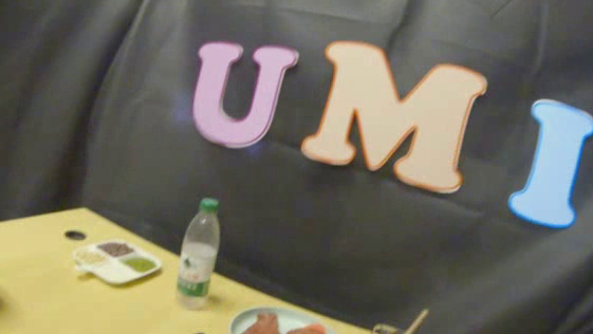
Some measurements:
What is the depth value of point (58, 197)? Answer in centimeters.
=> 90.3cm
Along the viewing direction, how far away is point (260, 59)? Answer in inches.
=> 31.6in
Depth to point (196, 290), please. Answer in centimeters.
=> 57.6cm
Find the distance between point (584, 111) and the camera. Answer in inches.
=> 22.1in
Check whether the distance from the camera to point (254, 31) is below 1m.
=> Yes
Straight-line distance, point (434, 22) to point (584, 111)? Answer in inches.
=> 15.9in
